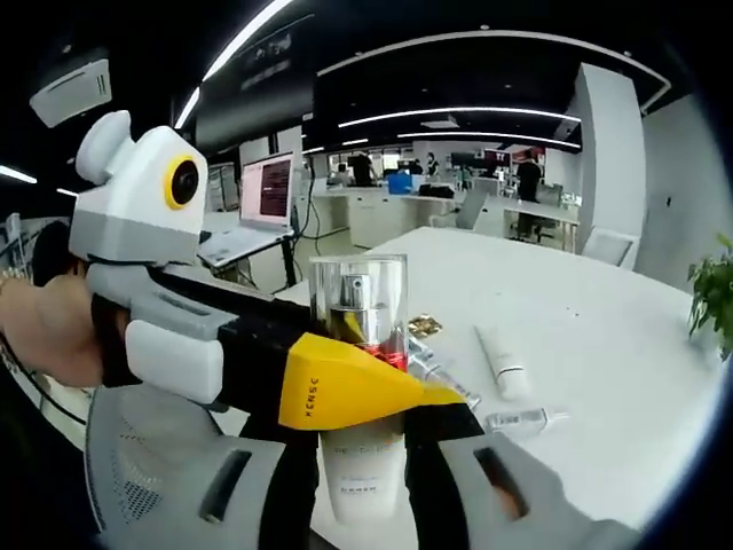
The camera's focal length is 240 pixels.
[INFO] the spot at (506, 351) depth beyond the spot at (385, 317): 23.6 cm
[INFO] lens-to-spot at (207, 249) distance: 62.2 cm
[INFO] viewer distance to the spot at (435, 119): 456.6 cm
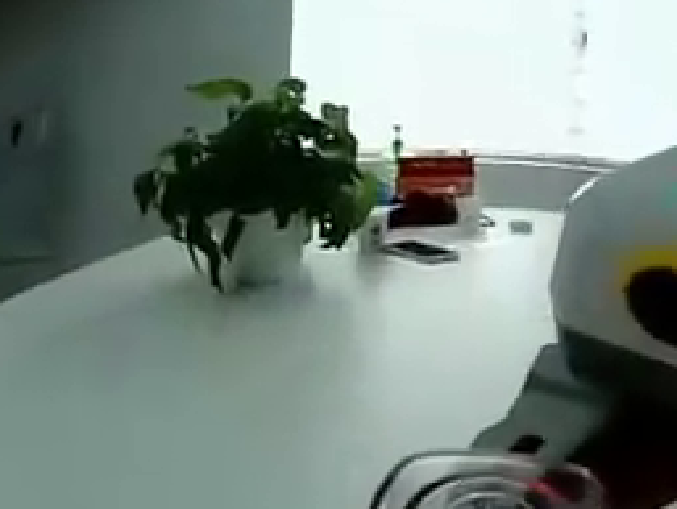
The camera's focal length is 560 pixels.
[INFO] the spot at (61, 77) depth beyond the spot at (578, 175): 61.9 cm
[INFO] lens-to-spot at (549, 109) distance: 213.7 cm
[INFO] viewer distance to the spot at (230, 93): 92.0 cm
